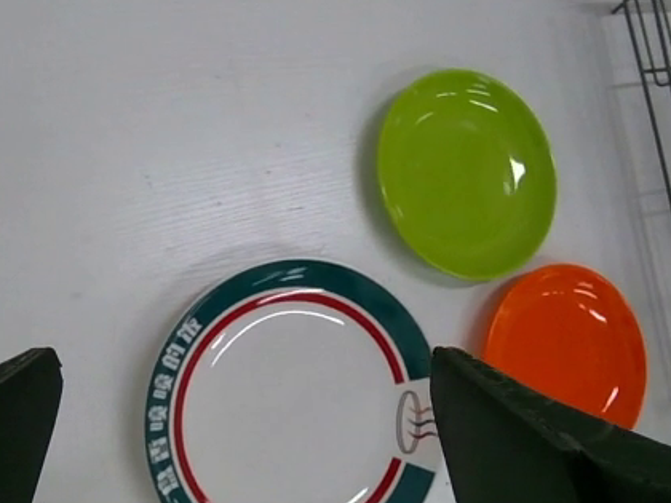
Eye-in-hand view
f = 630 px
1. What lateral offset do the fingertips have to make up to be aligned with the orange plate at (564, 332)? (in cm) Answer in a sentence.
Compared with the fingertips, the orange plate at (564, 332) sits off to the side by 23 cm right.
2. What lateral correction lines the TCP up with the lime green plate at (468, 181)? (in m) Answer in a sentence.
Relative to the jaws, the side-to-side position of the lime green plate at (468, 181) is 0.15 m right.
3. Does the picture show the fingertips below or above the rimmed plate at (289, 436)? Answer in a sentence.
The fingertips appear above the rimmed plate at (289, 436) in the picture.
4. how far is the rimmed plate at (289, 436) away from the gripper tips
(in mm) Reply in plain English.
Straight-line range from the fingertips to the rimmed plate at (289, 436): 257 mm.
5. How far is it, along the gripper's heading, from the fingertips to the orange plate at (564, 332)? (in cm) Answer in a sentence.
Only counting the approach direction, the orange plate at (564, 332) is forward of the fingertip plane by 19 cm.
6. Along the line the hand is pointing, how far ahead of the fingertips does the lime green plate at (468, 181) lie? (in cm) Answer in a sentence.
The axial distance from the jaws to the lime green plate at (468, 181) is 26 cm.
